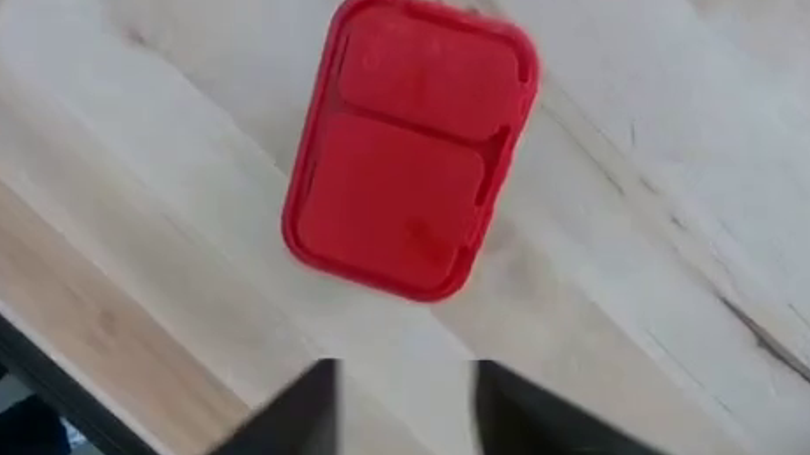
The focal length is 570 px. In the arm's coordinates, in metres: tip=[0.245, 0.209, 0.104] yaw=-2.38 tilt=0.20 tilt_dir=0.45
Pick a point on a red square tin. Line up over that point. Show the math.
Red square tin: pixel (412, 143)
Where the gripper would land: (444, 245)
Gap right in the picture ≈ -0.005 m
Gap up in the picture ≈ 0.043 m
Picture right, in the arm's axes = (cos(yaw), sin(yaw)) = (cos(-2.38), sin(-2.38)) = (-0.724, -0.690)
Picture up, in the arm's axes = (-sin(yaw), cos(yaw)) = (0.690, -0.724)
Move = gap right · picture right + gap up · picture up = -0.005 · (-0.724, -0.690) + 0.043 · (0.690, -0.724) = (0.033, -0.028) m
Goal = tip + move = (0.245, 0.209) + (0.033, -0.028) = (0.278, 0.181) m
Distance to move = √(0.033² + (-0.028)²) = 0.043 m
Lined up to begin with (within 0.02 m)? 0.043 ≥ 0.02, so no
